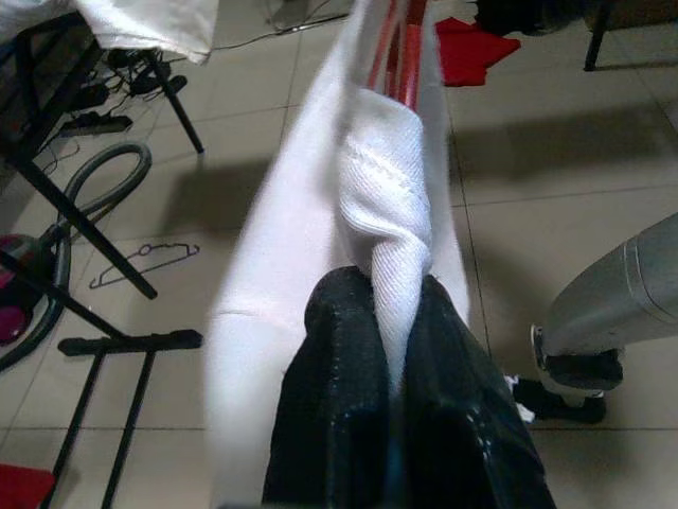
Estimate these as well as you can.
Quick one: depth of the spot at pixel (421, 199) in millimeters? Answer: 74 millimetres
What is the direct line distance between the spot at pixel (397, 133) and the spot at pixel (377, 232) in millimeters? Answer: 19 millimetres
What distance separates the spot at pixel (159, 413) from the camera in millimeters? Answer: 932 millimetres
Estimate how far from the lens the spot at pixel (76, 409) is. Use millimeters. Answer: 971 millimetres
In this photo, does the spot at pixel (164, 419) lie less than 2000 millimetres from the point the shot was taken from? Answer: Yes
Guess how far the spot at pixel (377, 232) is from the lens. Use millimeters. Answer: 72 millimetres
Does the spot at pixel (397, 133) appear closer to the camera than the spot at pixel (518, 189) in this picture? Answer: Yes
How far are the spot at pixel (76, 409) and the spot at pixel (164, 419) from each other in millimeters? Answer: 227 millimetres
